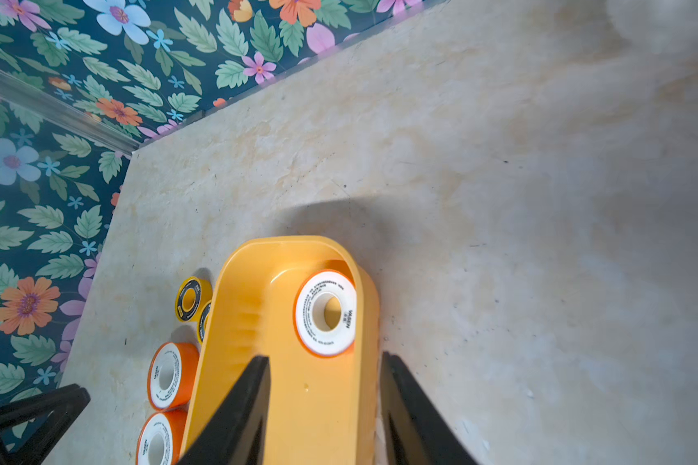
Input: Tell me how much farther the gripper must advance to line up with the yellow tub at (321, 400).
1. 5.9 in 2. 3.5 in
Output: 2.
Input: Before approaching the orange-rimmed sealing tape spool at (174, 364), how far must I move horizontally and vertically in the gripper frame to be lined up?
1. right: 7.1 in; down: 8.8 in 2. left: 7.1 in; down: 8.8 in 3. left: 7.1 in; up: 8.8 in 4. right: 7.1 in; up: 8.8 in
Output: 2.
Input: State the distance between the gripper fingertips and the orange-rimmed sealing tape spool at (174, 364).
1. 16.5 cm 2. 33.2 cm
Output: 2.
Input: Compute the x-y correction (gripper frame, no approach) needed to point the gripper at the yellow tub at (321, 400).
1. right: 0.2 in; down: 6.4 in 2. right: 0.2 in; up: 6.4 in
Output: 1.
